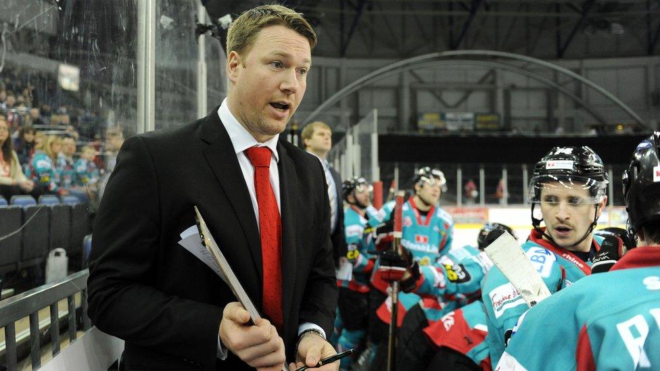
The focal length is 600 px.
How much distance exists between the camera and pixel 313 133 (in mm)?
3453

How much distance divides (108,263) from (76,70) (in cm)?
48

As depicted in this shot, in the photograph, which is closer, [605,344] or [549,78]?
[605,344]

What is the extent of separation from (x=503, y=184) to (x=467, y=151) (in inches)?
39.5

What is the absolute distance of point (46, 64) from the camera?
111 centimetres

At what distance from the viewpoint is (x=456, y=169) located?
1253cm

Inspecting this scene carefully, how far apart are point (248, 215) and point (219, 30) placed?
70.7 inches

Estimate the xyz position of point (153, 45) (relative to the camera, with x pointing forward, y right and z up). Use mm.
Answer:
(1681, -499, 395)

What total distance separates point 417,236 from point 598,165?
276cm

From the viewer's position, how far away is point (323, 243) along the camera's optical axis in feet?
4.21

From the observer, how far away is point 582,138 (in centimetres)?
1227

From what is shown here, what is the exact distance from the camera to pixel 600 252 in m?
1.57

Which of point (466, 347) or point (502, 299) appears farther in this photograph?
point (466, 347)

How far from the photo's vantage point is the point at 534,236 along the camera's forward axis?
1736mm

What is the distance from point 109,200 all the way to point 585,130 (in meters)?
17.9

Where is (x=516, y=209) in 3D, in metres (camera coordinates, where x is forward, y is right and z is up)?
(10.31, 3.23, -0.42)

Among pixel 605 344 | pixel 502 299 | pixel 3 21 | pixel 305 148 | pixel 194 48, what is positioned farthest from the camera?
pixel 305 148

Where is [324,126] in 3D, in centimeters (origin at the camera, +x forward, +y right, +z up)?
(347, -3, 35)

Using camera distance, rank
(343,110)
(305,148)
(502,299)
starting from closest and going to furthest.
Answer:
(502,299) → (305,148) → (343,110)

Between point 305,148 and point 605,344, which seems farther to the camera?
point 305,148

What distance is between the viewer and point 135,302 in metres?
0.97

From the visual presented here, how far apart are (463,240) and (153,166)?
319 inches

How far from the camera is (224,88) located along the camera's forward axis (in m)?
3.48
